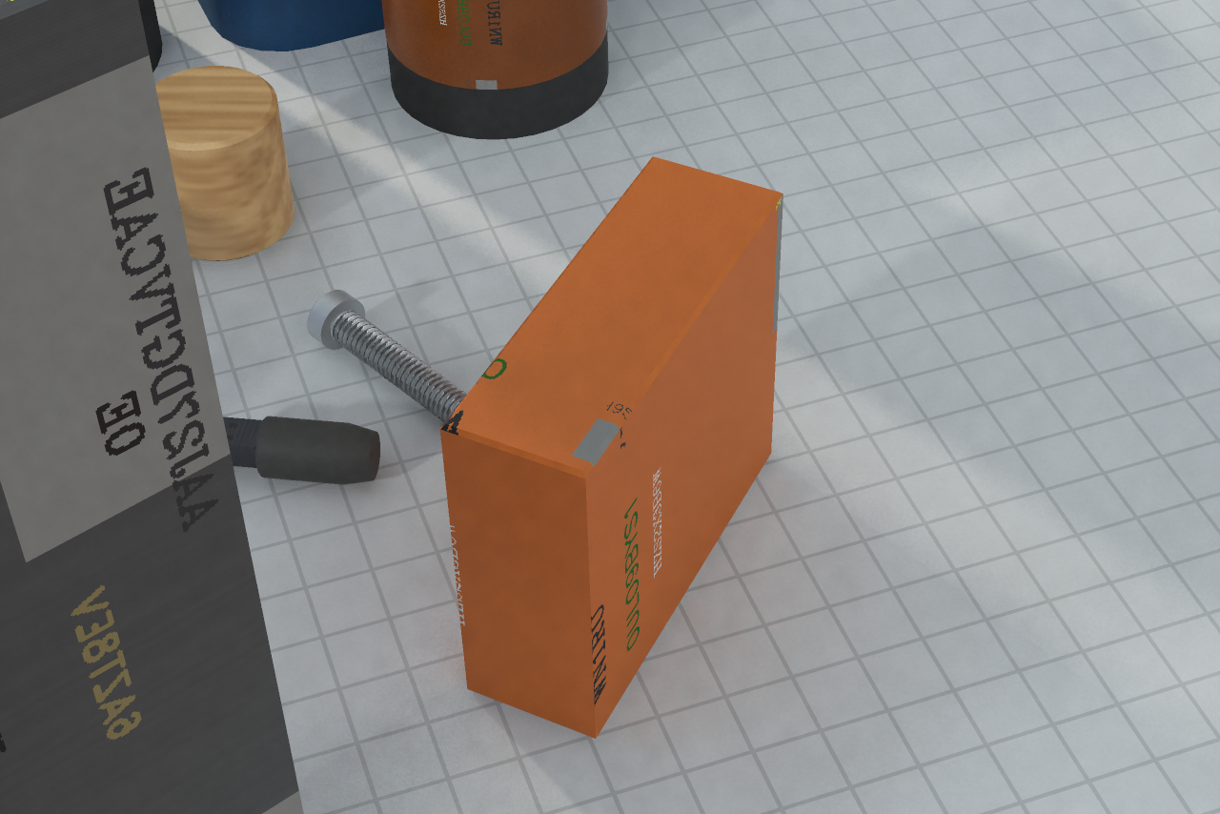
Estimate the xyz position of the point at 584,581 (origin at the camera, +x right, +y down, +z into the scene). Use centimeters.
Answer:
(-0.4, 3.0, 35.8)

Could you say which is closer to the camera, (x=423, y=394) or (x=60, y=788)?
(x=60, y=788)

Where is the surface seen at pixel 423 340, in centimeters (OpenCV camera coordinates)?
(-4.1, -1.5, 46.9)

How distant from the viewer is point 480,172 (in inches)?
20.17

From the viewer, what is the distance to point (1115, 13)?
1.825 ft

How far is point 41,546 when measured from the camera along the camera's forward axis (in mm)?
223

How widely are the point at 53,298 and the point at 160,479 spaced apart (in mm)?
30

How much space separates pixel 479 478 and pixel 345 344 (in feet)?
0.378

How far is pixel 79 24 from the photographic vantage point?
0.625ft

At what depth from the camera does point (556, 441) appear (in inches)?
13.60

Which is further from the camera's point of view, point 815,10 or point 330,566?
point 815,10

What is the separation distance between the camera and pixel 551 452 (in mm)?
344

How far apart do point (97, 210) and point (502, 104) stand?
317 mm

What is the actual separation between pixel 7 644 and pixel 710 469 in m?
0.195

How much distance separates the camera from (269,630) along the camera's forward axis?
0.409 metres

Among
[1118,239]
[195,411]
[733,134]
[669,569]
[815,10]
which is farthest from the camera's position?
[815,10]

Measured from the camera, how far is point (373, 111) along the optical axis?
20.93 inches
